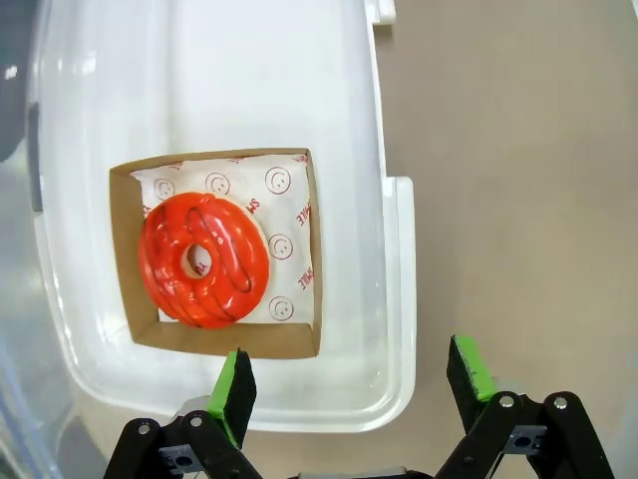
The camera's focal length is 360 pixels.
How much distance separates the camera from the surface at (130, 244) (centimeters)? 23.5 cm
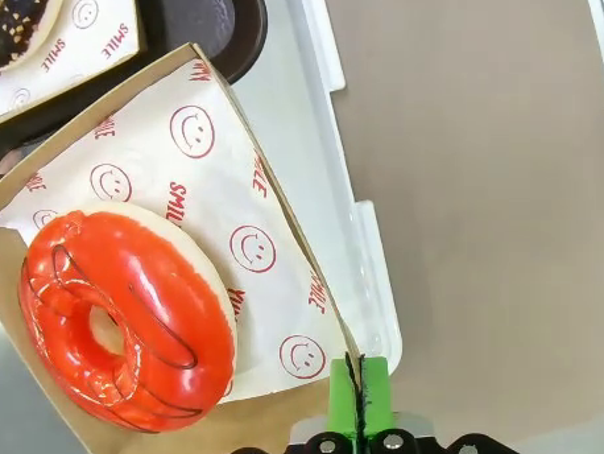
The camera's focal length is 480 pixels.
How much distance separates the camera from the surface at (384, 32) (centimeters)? 39.6 cm
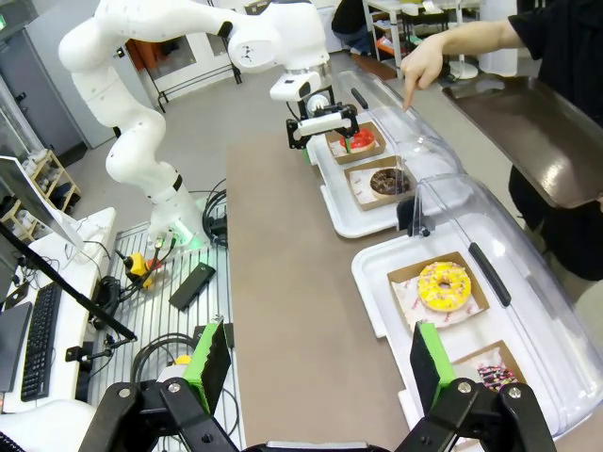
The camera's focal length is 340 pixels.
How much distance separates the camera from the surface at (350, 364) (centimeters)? 52.9 cm
